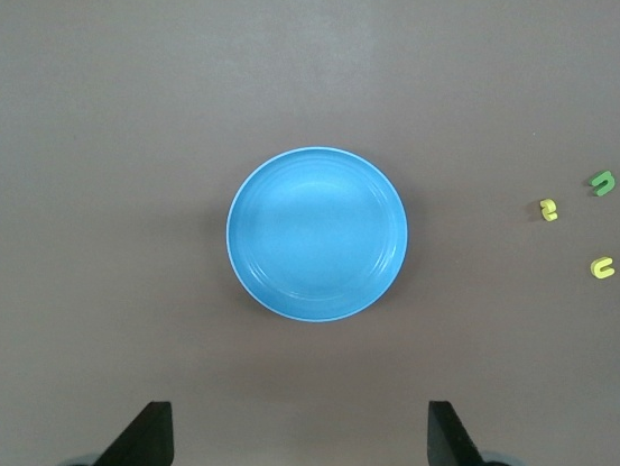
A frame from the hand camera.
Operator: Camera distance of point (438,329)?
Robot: 527 mm
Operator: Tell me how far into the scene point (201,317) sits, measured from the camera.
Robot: 516 mm
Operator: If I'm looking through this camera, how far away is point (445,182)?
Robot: 484 mm
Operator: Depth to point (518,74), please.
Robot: 458 mm
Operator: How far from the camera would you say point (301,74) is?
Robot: 455 mm
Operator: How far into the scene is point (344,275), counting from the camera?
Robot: 501 mm
